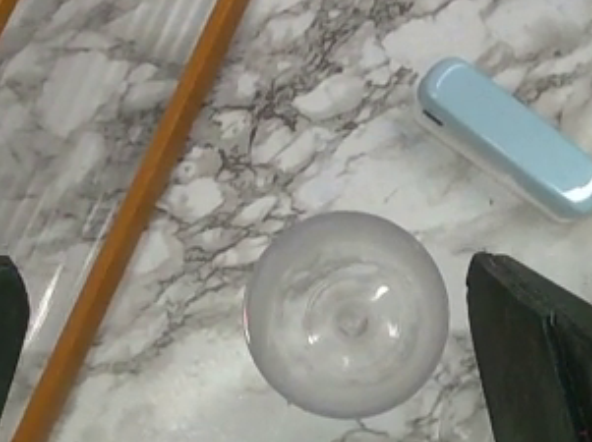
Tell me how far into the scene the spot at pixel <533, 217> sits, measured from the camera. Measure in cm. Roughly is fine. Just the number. 41
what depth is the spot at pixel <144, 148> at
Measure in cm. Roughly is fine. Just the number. 43
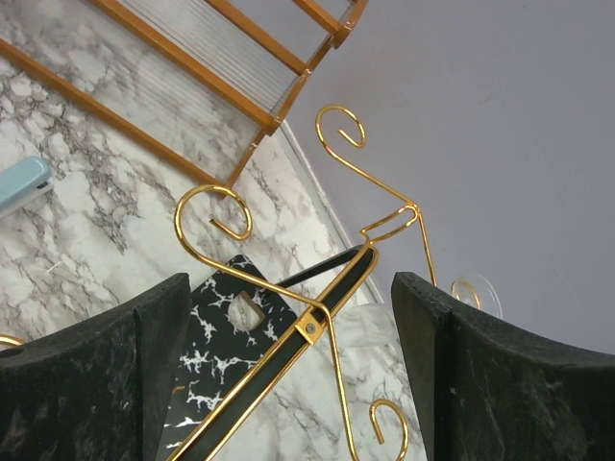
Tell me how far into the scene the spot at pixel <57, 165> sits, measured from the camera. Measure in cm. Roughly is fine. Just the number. 48
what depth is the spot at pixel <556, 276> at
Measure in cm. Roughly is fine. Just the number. 47
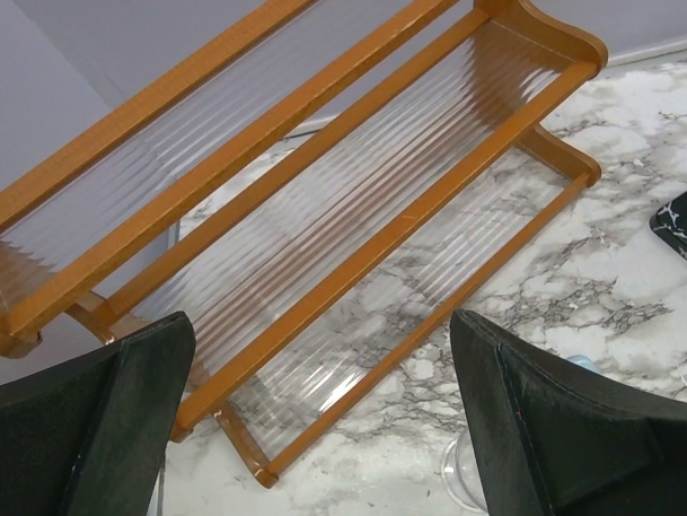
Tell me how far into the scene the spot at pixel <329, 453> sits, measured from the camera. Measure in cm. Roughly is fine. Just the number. 44
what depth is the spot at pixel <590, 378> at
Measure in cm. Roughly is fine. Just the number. 9
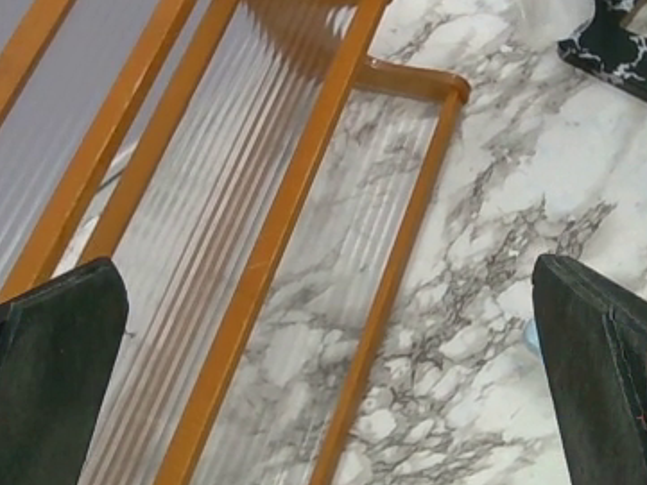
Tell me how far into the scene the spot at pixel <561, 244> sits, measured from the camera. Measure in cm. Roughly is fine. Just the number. 56
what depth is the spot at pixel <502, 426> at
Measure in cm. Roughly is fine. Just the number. 53
